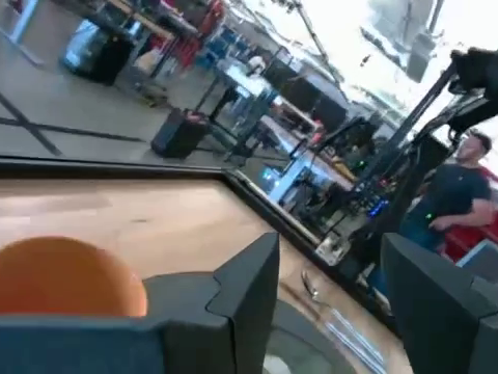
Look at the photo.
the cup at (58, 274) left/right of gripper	left
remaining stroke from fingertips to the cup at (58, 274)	7.1 centimetres
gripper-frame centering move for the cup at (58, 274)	left: 15.2 centimetres; down: 5.9 centimetres
